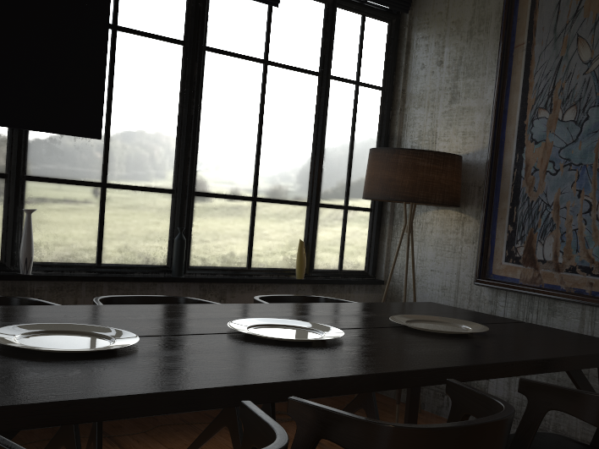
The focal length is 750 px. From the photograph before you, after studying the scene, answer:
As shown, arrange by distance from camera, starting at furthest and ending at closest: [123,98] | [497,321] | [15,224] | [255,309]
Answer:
[123,98] → [15,224] → [497,321] → [255,309]

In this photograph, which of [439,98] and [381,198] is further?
[439,98]

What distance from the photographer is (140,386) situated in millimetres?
2236

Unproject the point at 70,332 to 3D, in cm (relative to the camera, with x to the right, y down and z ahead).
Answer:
(-89, 42, 294)

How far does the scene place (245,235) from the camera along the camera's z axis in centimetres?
576

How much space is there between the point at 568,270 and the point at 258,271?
2.29m

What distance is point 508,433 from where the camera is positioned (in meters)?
2.33

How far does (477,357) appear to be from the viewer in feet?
10.4

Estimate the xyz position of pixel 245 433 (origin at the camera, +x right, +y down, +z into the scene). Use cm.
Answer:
(-16, 61, 215)

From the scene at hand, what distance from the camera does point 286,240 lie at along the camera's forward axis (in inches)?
236

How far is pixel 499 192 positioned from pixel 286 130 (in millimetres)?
1702

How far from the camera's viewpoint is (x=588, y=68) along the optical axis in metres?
4.97

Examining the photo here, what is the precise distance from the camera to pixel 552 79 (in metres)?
5.19

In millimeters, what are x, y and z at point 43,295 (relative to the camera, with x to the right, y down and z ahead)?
(-1618, 452, 4796)

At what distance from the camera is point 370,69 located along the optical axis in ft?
20.9

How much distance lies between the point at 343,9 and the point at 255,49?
0.93 m

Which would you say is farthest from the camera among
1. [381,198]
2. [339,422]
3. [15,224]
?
[381,198]

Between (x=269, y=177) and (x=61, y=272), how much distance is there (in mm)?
1745

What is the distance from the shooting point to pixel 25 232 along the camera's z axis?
4695mm

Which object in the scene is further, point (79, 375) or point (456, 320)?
point (456, 320)

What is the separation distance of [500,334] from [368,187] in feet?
6.61

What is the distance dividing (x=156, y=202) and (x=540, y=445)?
3.12 metres

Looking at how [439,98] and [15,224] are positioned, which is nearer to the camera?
[15,224]
